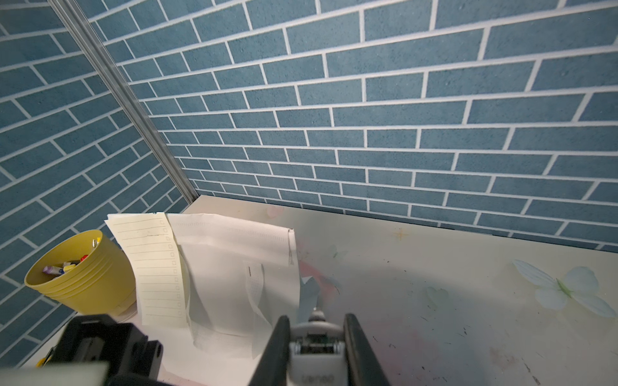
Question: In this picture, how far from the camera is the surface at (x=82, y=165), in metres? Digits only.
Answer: 0.53

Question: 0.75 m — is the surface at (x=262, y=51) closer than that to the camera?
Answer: yes

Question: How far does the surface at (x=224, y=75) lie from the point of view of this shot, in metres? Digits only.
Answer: 0.45

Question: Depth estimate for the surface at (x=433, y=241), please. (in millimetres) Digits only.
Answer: 461

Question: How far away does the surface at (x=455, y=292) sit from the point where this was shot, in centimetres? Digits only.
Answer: 38

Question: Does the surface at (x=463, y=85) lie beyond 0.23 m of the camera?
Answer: yes

